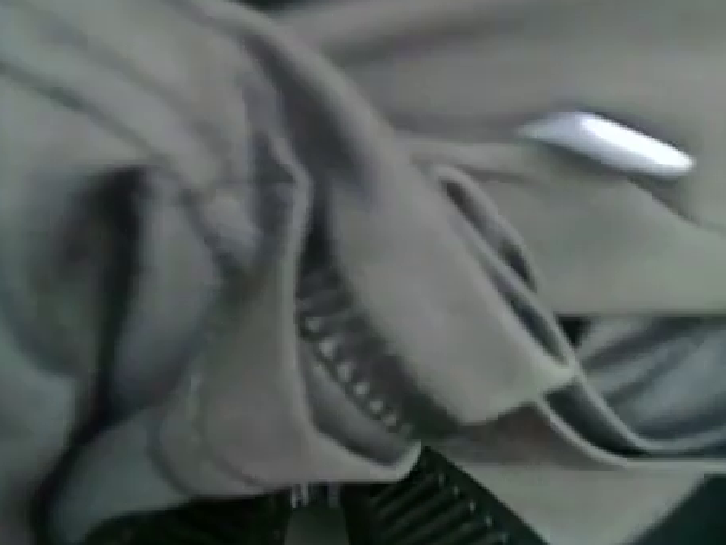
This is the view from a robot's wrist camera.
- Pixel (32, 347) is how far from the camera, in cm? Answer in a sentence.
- The estimated depth of pixel (32, 347) from the camera is 10.2 centimeters.
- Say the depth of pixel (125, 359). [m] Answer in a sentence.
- Pixel (125, 359) sits 0.103 meters from the camera.
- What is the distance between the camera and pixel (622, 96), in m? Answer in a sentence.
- Pixel (622, 96) lies at roughly 0.105 meters from the camera.
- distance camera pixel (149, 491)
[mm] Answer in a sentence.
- The estimated depth of pixel (149, 491) from the camera is 96 millimeters.
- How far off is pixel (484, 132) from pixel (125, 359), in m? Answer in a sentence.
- From pixel (125, 359) to pixel (484, 132) it is 0.061 meters.
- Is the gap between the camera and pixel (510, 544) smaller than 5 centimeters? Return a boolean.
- False
